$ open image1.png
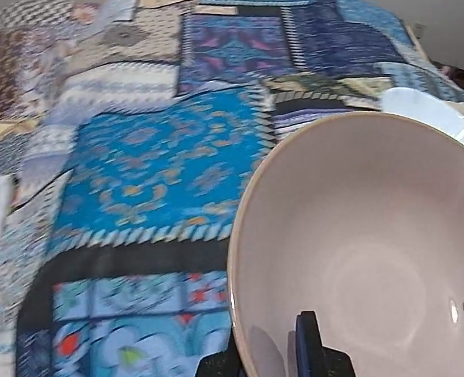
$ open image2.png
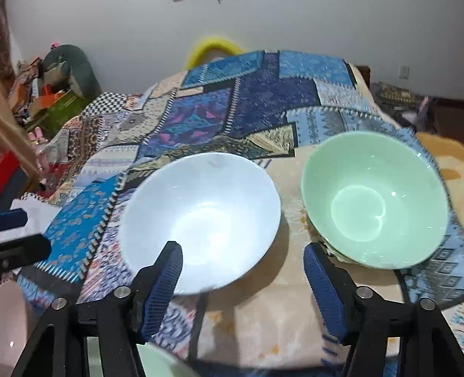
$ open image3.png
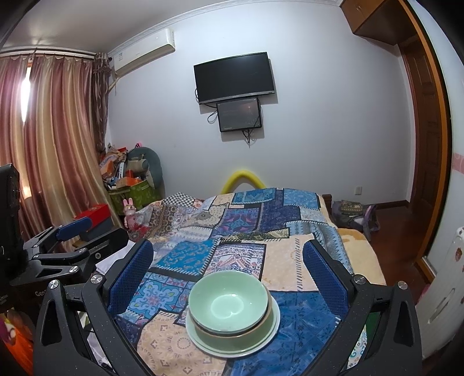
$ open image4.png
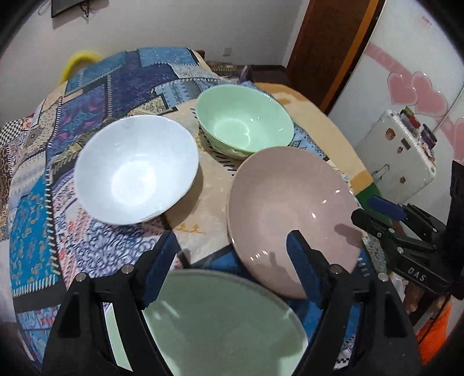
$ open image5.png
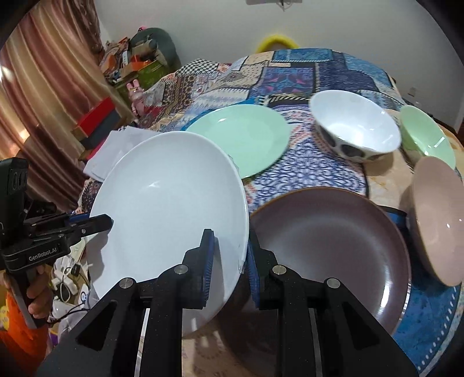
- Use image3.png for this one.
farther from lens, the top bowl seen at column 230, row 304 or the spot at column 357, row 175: The spot at column 357, row 175.
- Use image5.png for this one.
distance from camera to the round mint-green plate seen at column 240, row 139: 0.284 m.
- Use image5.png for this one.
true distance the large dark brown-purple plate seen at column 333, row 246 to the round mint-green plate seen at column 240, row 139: 0.212 m.
